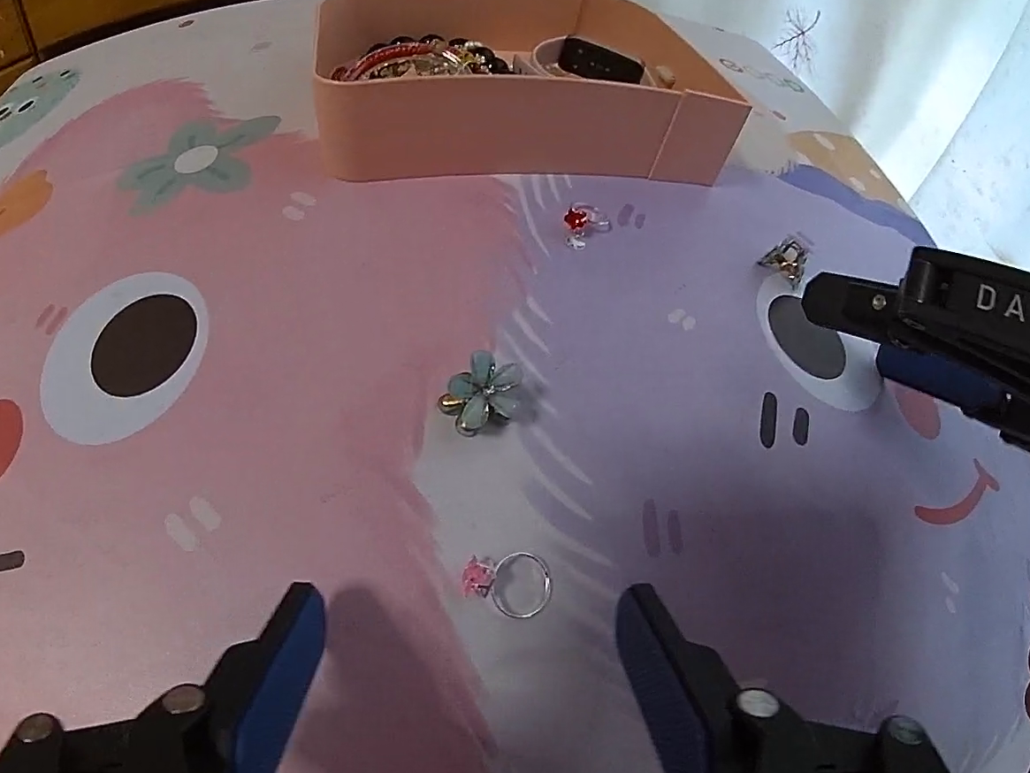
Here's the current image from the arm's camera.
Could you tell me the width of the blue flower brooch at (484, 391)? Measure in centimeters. That'd be about 2.0 centimeters.
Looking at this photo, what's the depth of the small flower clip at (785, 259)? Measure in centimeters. It's 18.7 centimeters away.
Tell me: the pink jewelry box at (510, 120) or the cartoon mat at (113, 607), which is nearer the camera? Closer: the cartoon mat
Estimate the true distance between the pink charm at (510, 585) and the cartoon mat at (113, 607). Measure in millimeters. About 109 millimeters apart.
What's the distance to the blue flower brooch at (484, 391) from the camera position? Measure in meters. 0.145 meters, roughly.
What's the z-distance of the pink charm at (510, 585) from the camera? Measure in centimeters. Maybe 13.6 centimeters.
